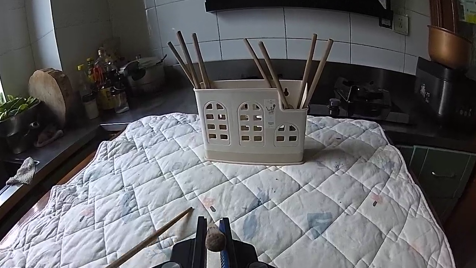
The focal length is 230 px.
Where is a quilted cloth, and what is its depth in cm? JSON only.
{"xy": [347, 216], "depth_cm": 27.9}
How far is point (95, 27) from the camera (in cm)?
100.1
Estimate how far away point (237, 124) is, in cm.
39.0
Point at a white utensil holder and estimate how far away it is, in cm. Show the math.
Pixel: (244, 119)
Endpoints: (201, 123), (306, 121)
Size in pixels = sqrt((306 - 201)**2 + (123 - 121)**2) = 105 px
Real size ~ 18.7 cm
Depth = focal length * real size / size in pixels = 230 * 18.7 / 105 = 41.0 cm
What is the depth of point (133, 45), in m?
1.16
